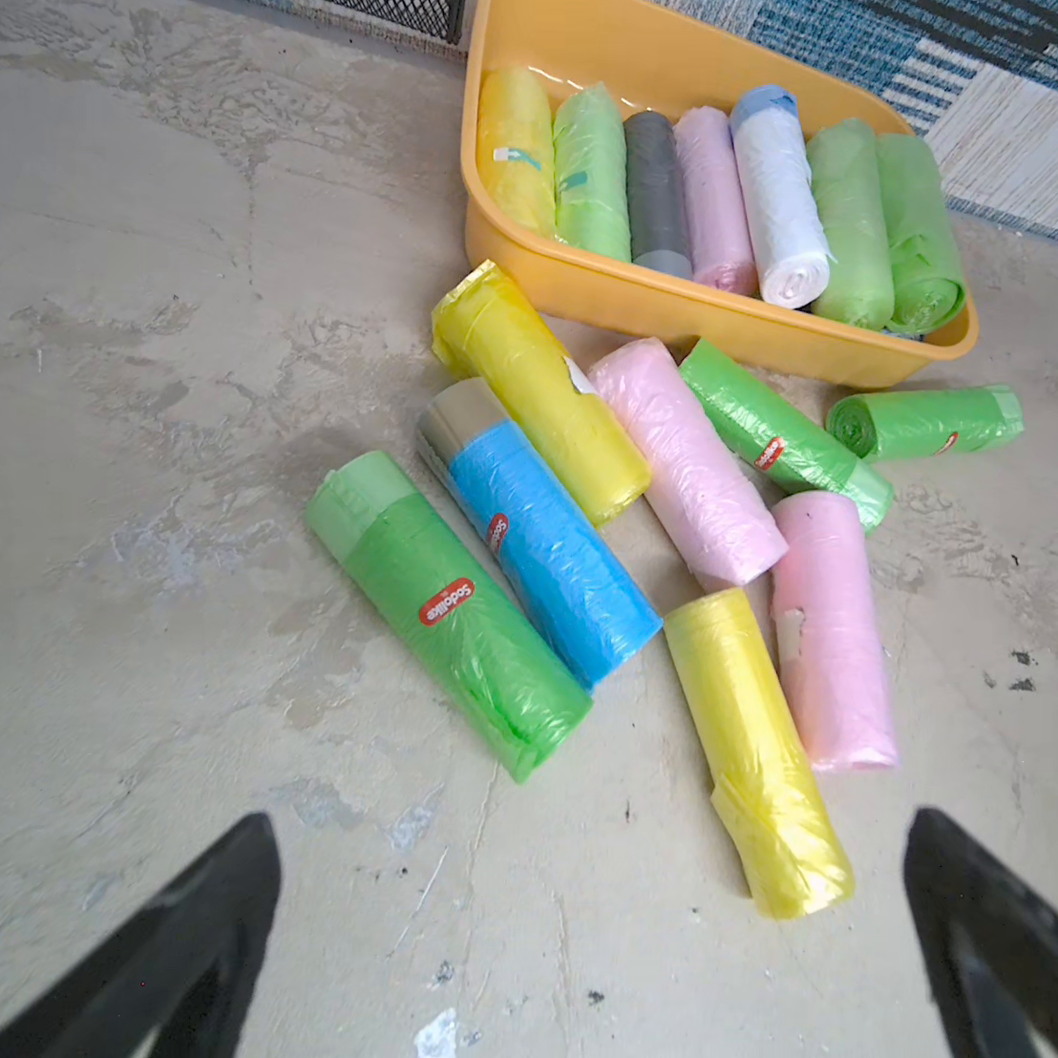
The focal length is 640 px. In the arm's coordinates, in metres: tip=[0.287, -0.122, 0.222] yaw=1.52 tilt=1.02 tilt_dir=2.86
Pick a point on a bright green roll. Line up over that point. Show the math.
Bright green roll: pixel (442, 610)
Going straight down, the gripper lands at: (425, 848)
Offset right in the picture ≈ -0.008 m (measured in the arm's xy plane; from this camera angle, the point appears right of the landing spot)
Offset up in the picture ≈ 0.080 m
Picture right, in the arm's axes = (cos(yaw), sin(yaw)) = (cos(1.52), sin(1.52)) = (0.051, 0.999)
Picture up, in the arm's axes = (-sin(yaw), cos(yaw)) = (-0.999, 0.051)
Move = offset right × picture right + offset up × picture up = -0.008 × (0.051, 0.999) + 0.080 × (-0.999, 0.051) = (-0.080, -0.004) m
Goal = tip + move = (0.287, -0.122) + (-0.080, -0.004) = (0.207, -0.126) m
Length of the move = √((-0.080)² + (-0.004)²) = 0.080 m
Lined up already (within 0.02 m)? 0.080 ≥ 0.02, so no
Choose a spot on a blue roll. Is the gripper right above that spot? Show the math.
Blue roll: pixel (554, 561)
Going straight down, the gripper lands at: (425, 848)
Offset right in the picture ≈ 0.039 m
Offset up in the picture ≈ 0.105 m
Picture right, in the arm's axes = (cos(yaw), sin(yaw)) = (cos(1.52), sin(1.52)) = (0.051, 0.999)
Picture up, in the arm's axes = (-sin(yaw), cos(yaw)) = (-0.999, 0.051)
Move = offset right × picture right + offset up × picture up = 0.039 × (0.051, 0.999) + 0.105 × (-0.999, 0.051) = (-0.103, 0.044) m
Goal = tip + move = (0.287, -0.122) + (-0.103, 0.044) = (0.184, -0.078) m
Length of the move = √((-0.103)² + 0.044²) = 0.112 m
Lined up (within 0.02 m)? 0.112 ≥ 0.02, so no
